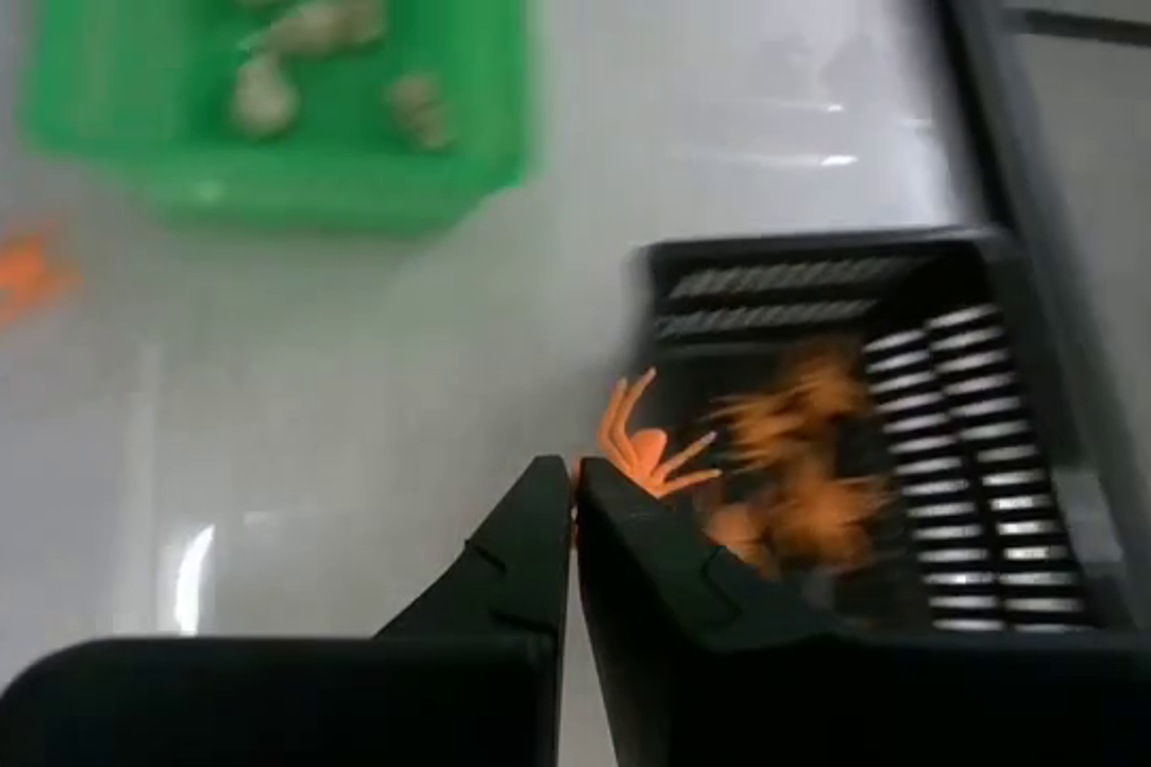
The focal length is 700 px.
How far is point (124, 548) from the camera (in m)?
0.180
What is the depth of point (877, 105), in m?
0.270
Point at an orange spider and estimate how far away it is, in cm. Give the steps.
Location: (828, 508)
Edge pixels: (812, 557), (839, 479)
Size in pixels = √((839 − 812)² + (557 − 479)²) = 83 px
Actual size ≈ 2.6 cm
Distance from the camera = focal length × actual size / size in pixels = 700 × 2.6 / 83 = 21.9 cm
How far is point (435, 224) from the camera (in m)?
0.213
